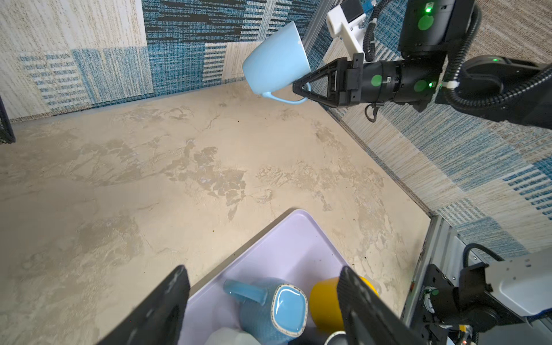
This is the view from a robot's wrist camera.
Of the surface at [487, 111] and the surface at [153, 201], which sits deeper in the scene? the surface at [153, 201]
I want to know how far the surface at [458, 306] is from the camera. about 375 mm
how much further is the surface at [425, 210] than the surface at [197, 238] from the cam about 311 mm
